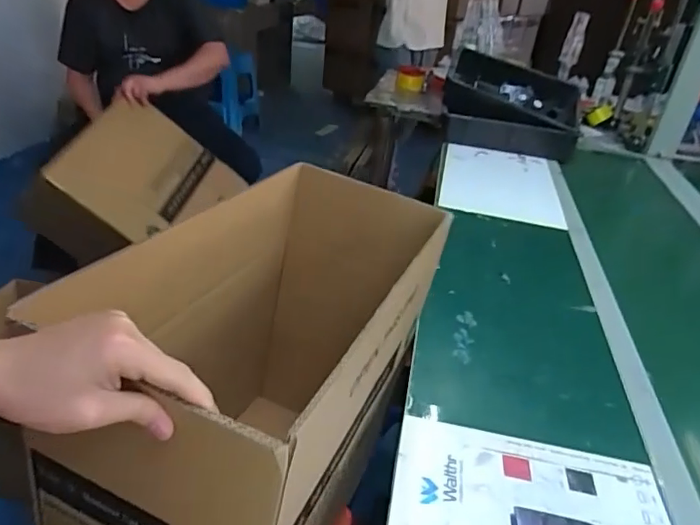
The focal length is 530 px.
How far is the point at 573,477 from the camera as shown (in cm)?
60.3

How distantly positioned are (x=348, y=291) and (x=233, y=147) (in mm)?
1285

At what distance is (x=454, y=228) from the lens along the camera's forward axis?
1086mm

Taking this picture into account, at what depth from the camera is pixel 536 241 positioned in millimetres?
1091

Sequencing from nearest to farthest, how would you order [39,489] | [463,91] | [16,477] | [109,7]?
[39,489]
[16,477]
[463,91]
[109,7]

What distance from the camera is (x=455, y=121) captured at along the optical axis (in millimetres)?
1523

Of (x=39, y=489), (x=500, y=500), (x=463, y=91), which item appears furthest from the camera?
(x=463, y=91)

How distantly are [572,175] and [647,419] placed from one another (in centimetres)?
121.6

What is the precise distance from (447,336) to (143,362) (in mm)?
545

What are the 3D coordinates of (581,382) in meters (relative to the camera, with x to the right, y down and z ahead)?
(0.321, 0.167, 0.732)

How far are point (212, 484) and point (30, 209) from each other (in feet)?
4.204

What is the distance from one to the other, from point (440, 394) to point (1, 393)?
513 mm

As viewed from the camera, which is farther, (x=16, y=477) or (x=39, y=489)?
(x=16, y=477)

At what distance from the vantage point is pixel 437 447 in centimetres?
62.1

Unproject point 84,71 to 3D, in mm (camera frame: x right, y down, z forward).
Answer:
(-1000, -722, 1994)

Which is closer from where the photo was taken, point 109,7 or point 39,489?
point 39,489

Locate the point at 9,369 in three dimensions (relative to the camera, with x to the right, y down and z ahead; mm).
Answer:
(-205, 64, 317)

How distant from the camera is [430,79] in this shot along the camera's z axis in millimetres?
2062

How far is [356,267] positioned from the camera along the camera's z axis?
695 mm

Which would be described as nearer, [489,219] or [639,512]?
[639,512]

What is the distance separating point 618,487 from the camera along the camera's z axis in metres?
0.599

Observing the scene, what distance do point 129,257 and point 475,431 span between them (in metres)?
0.474

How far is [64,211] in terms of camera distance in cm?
140.3
